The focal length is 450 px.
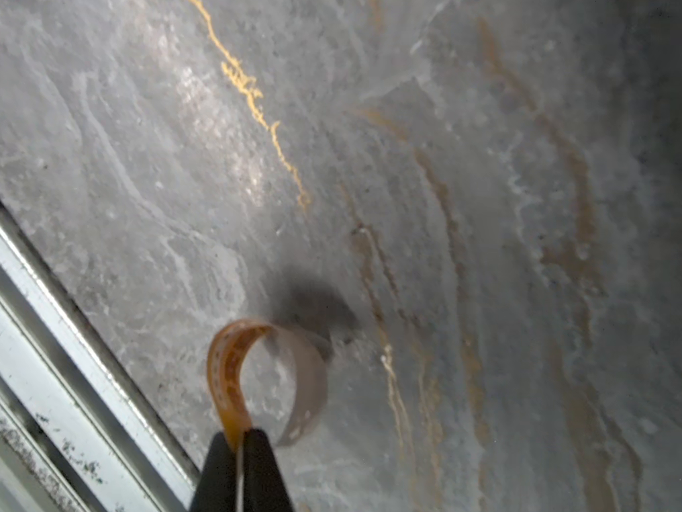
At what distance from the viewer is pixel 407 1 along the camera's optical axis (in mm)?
85

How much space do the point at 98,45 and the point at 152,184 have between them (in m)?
0.032

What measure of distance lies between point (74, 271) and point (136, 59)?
0.059 m

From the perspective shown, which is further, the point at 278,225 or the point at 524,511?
the point at 524,511

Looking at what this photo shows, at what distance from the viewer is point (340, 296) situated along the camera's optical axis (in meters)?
0.111

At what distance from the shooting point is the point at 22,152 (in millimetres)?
101

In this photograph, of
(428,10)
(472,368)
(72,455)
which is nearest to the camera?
(428,10)

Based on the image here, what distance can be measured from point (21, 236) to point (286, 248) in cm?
7.8

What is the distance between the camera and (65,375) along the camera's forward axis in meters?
0.131

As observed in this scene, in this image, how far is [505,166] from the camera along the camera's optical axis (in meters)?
0.097

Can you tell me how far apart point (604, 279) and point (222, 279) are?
8.2 centimetres

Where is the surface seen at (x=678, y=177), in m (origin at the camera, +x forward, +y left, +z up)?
(0.097, -0.060, 0.014)

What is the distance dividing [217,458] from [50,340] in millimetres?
78

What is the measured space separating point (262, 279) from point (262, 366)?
0.024 metres

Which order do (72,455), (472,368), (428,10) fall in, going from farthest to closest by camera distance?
(72,455)
(472,368)
(428,10)

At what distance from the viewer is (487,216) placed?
3.99 inches

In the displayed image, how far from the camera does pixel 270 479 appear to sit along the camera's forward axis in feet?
0.269

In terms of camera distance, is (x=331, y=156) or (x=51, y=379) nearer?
(x=331, y=156)

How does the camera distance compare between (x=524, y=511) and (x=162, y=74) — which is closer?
(x=162, y=74)

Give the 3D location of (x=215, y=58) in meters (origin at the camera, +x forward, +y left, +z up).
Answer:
(0.090, 0.027, 0.040)

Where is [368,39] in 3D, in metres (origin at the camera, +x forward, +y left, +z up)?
(0.088, -0.005, 0.040)

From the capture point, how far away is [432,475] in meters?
0.130

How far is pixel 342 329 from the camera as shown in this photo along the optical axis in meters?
0.115
